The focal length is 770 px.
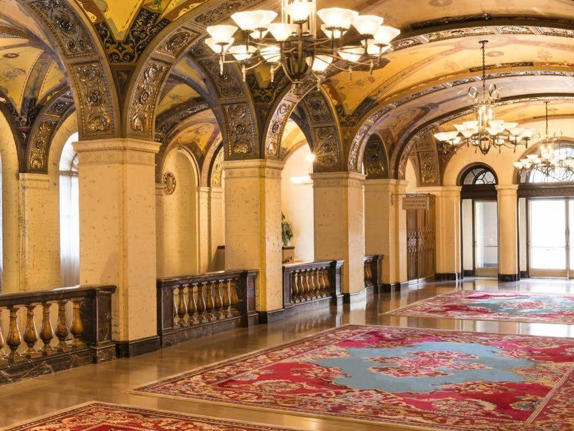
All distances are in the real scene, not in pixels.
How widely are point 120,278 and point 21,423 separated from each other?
11.1 ft

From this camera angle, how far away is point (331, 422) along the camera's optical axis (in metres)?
5.98

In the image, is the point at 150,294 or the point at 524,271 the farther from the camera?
the point at 524,271

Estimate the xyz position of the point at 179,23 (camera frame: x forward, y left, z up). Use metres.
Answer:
(8.78, 1.24, 2.20)

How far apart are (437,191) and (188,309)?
13145 mm

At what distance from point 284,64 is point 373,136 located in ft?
38.8

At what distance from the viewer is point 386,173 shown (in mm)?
18292

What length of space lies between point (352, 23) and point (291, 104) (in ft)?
22.2

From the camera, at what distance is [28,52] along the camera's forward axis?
13.0 metres

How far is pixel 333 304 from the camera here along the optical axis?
14.8 m

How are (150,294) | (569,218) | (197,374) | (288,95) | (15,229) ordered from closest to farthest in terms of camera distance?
1. (197,374)
2. (150,294)
3. (288,95)
4. (15,229)
5. (569,218)

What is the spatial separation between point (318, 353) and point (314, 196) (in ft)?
21.5

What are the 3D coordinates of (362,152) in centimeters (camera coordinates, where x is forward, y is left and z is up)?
(1586, -150, 127)

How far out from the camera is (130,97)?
356 inches

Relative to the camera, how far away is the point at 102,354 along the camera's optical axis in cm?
861

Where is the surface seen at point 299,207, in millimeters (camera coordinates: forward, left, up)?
(22778, -324, 245)

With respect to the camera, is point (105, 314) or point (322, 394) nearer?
point (322, 394)

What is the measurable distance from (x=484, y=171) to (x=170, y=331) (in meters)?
14.5

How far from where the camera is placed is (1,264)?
53.3 ft

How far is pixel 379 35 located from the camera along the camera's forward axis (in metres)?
6.17

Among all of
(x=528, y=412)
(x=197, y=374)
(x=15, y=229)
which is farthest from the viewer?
(x=15, y=229)

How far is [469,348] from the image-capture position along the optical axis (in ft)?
31.4

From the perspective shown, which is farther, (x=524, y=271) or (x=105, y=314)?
(x=524, y=271)
